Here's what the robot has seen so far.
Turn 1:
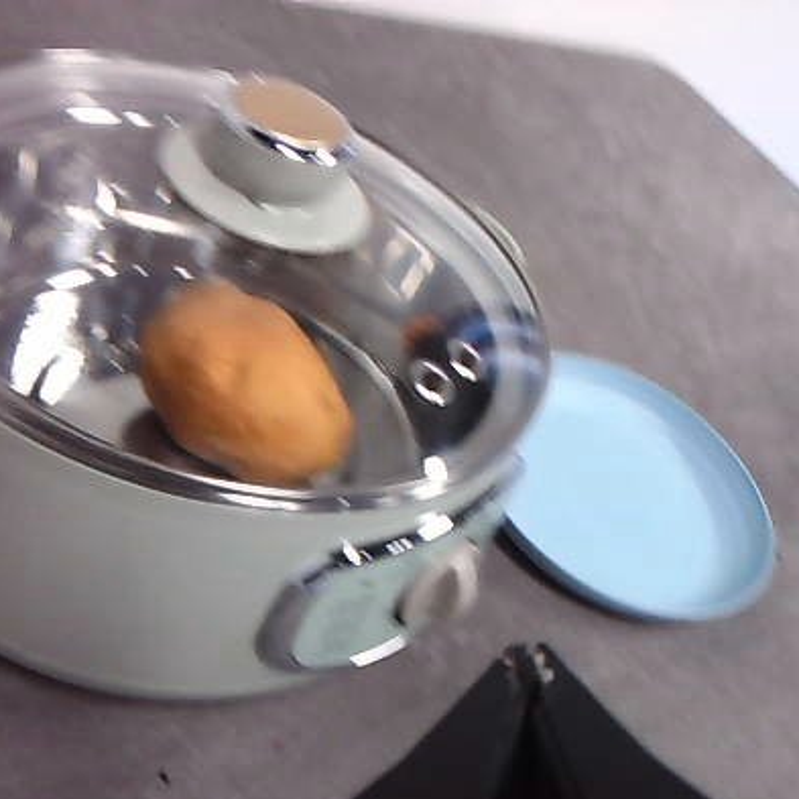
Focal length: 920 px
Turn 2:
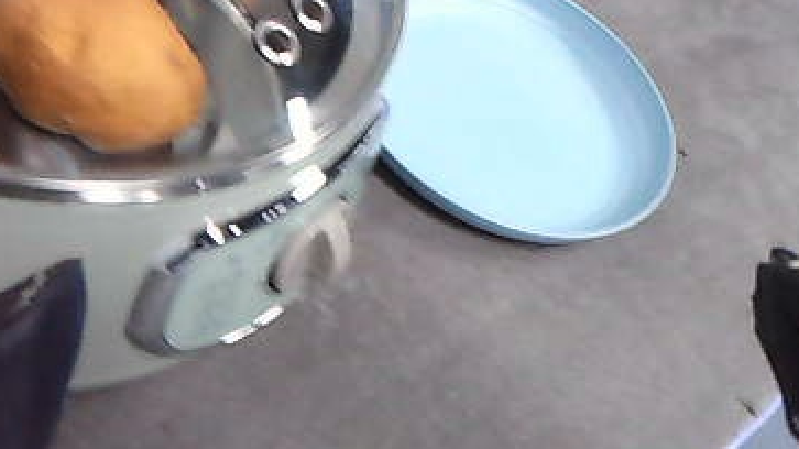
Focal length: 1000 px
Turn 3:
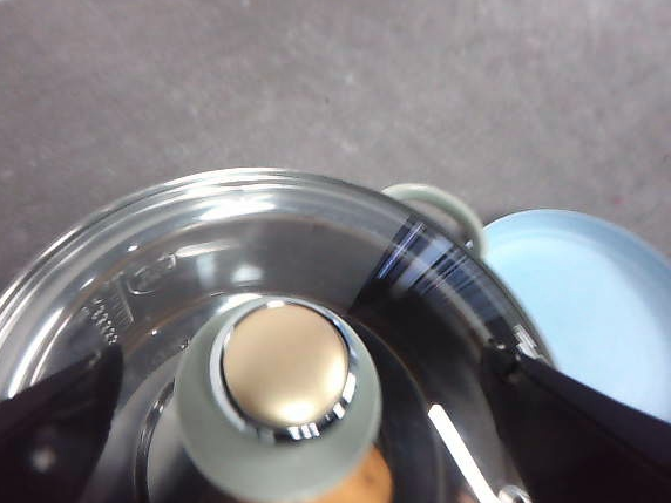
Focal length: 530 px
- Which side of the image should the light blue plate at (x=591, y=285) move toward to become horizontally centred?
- left
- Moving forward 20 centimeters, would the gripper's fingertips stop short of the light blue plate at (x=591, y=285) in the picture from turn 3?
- yes
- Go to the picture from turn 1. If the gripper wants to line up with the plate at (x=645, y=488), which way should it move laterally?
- right
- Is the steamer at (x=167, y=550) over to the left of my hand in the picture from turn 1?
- yes
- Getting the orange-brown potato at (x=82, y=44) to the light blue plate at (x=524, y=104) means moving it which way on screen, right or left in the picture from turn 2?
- right
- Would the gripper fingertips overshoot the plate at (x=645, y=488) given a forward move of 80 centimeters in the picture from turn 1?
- yes
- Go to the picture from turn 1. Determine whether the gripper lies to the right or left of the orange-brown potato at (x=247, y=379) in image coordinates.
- right
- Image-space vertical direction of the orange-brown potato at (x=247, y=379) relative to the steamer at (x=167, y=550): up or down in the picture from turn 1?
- up
